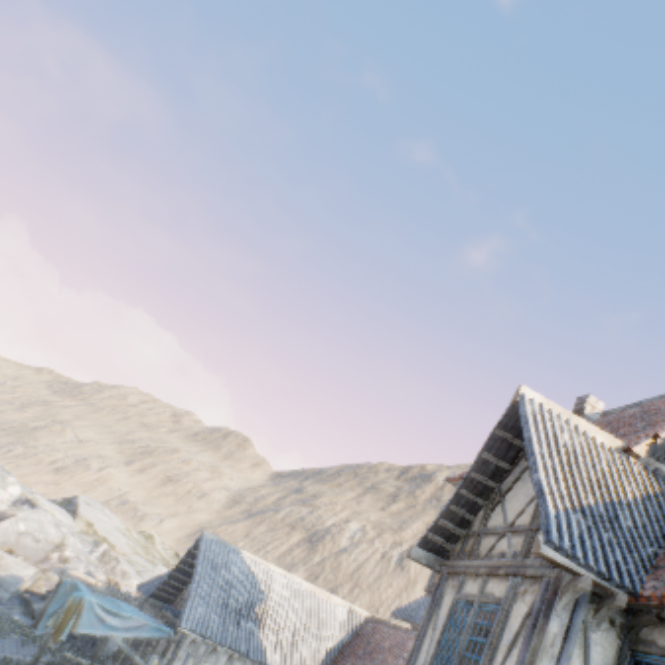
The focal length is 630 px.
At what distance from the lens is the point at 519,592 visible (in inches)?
329

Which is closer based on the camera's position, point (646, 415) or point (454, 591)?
point (454, 591)

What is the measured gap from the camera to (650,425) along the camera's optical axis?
11.7 meters

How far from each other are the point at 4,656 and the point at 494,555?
1845 cm

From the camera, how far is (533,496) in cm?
952

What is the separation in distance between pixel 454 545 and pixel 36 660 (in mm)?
16585

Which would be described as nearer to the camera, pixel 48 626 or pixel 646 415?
pixel 646 415

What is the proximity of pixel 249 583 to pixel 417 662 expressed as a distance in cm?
1320

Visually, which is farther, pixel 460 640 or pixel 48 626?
pixel 48 626

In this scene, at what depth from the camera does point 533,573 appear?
8.20 m

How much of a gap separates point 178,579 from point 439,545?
1490 cm

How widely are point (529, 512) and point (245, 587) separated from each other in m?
15.3

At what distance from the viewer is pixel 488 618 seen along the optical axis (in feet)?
28.8

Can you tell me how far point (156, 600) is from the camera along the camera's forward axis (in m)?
23.4

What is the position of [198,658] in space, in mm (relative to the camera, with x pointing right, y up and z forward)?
(-4250, -10573, 19557)

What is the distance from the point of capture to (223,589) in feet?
69.7

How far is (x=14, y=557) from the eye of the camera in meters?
30.2

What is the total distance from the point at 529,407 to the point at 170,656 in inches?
607

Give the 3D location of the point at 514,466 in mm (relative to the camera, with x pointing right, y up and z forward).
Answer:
(3259, -2448, 10793)

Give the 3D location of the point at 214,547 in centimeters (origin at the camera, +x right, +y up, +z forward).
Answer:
(-418, -789, 2233)

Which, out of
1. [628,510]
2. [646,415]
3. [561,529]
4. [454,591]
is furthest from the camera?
[646,415]

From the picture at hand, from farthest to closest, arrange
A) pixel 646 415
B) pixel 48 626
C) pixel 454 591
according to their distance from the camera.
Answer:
1. pixel 48 626
2. pixel 646 415
3. pixel 454 591

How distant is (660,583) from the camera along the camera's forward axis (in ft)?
23.5
